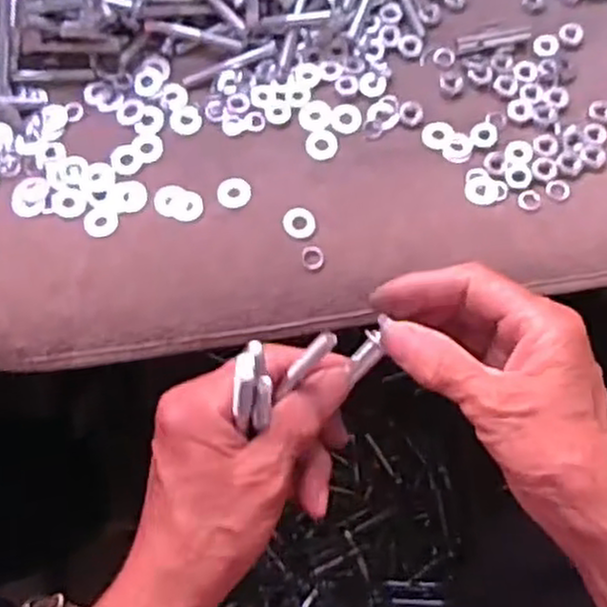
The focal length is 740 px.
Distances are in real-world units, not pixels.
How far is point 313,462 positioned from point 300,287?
93 mm

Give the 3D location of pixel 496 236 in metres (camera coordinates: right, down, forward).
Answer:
(0.102, -0.035, 0.391)

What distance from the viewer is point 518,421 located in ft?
0.959

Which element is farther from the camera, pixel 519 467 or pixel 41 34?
pixel 41 34

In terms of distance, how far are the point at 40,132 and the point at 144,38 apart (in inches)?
3.18

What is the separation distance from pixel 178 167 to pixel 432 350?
7.03 inches

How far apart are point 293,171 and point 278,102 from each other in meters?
0.044

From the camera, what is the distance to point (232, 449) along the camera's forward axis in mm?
305

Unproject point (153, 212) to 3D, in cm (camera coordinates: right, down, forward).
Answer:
(-8.0, -4.8, 39.5)

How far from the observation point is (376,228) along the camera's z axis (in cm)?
39.3

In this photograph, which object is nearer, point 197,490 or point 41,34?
point 197,490

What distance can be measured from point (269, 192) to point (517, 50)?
168mm

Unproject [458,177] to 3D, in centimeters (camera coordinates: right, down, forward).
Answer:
(8.4, -6.8, 40.2)

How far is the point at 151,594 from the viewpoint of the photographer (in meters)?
0.290

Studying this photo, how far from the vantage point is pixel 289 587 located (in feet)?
2.156

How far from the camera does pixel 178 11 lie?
41.9cm

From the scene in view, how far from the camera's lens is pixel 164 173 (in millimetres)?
403

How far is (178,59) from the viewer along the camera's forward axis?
422 mm

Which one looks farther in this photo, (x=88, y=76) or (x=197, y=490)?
(x=88, y=76)

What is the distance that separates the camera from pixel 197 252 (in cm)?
38.9

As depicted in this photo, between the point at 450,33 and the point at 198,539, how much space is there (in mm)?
309
